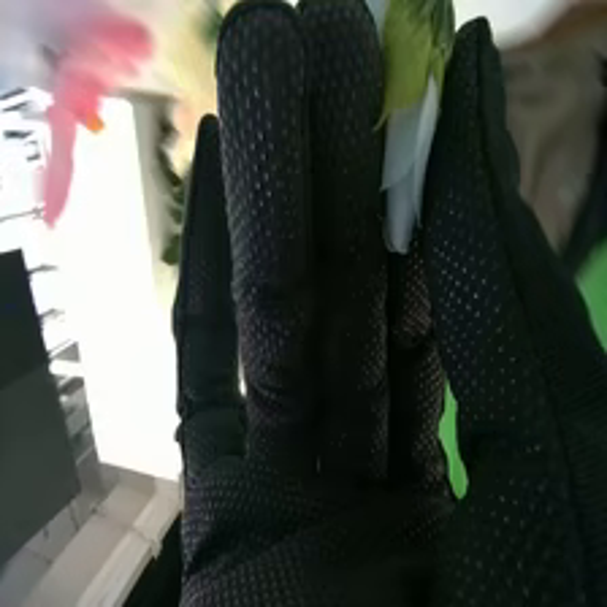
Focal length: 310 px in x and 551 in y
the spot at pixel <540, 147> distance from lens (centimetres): 63.7
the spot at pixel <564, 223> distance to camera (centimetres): 66.0
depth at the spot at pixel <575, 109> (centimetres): 61.4
